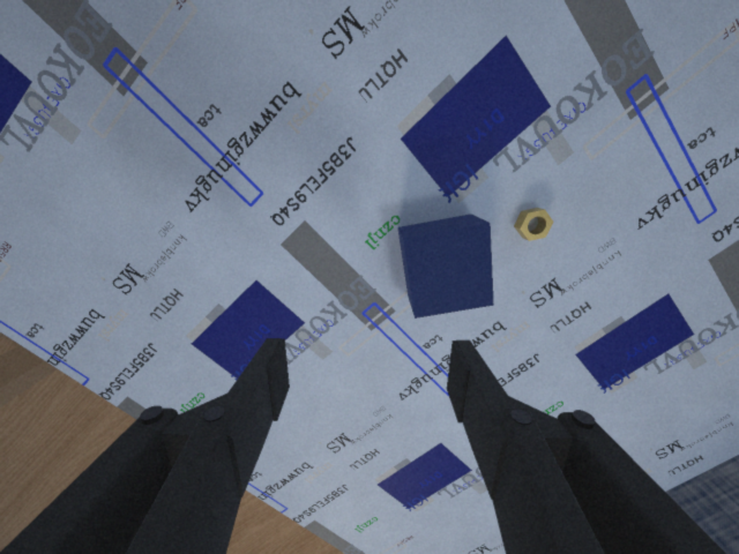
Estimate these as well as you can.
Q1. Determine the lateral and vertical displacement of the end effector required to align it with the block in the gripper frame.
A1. Jog 48 mm right and 12 mm up.

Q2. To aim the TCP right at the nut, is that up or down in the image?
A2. I'd say up.

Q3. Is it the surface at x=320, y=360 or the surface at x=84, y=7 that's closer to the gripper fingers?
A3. The nearer one: the surface at x=320, y=360.

